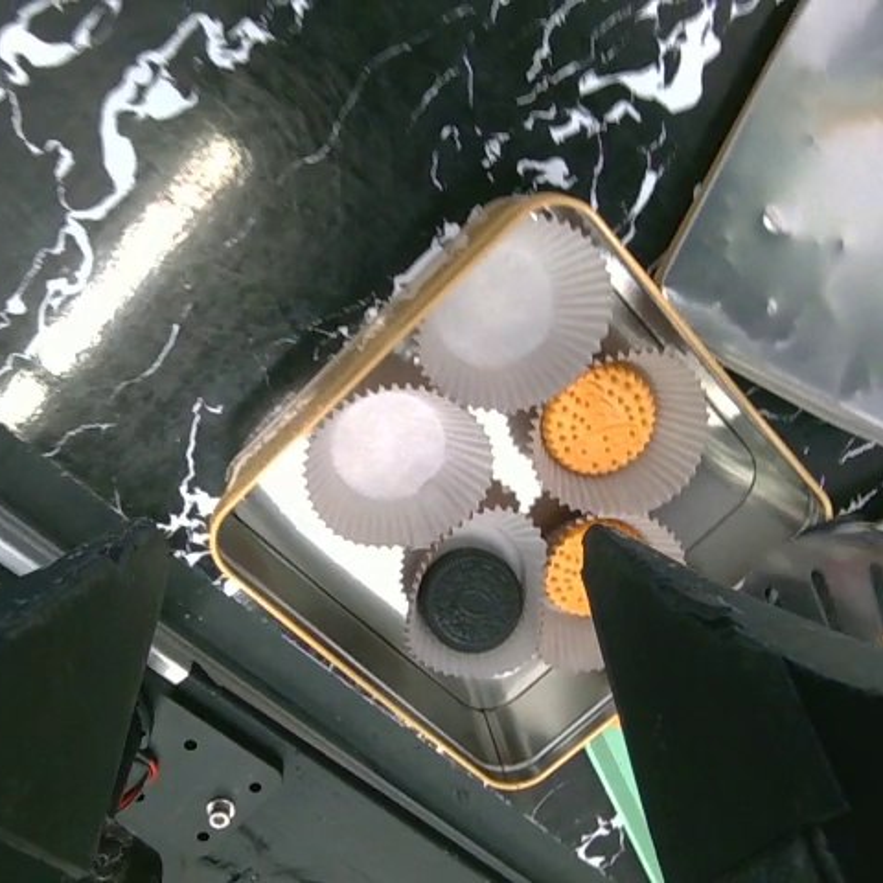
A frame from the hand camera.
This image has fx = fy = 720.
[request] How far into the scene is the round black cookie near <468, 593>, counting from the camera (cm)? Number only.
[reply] 31.4
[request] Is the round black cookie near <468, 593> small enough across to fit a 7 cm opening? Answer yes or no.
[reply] yes
